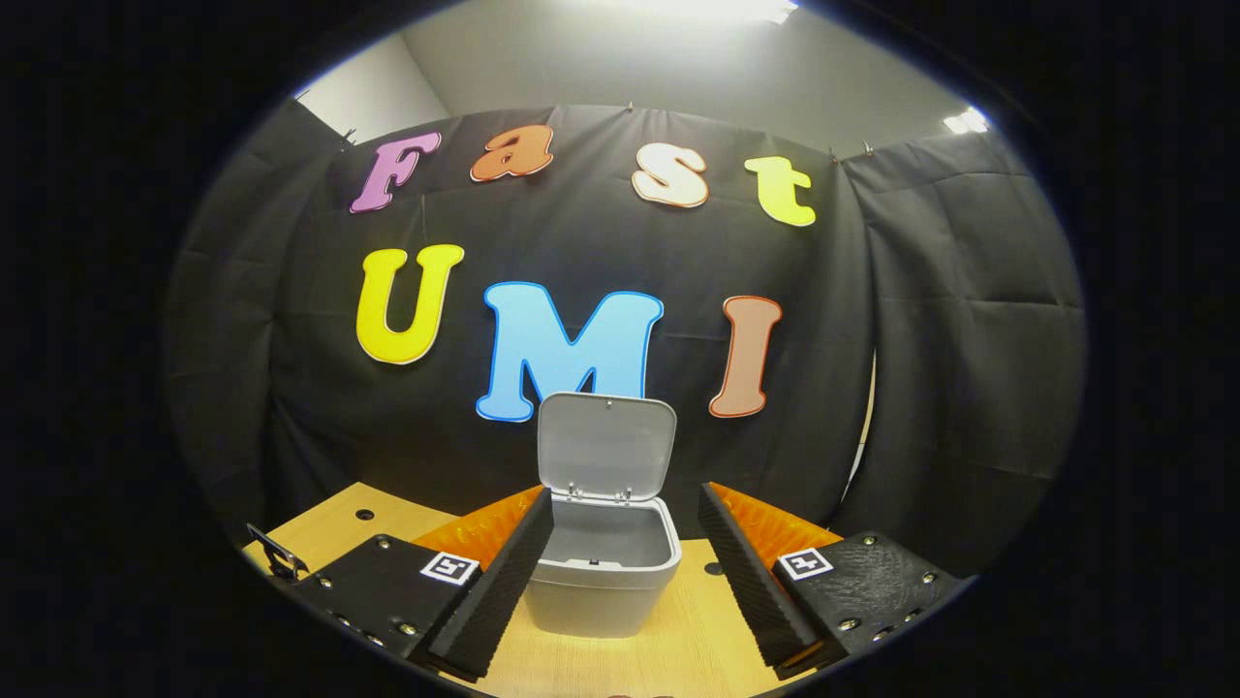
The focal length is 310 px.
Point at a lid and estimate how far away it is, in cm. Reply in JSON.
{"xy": [604, 432], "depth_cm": 40.5}
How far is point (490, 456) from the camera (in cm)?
57.9
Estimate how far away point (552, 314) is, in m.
0.55
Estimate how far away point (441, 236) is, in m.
0.55
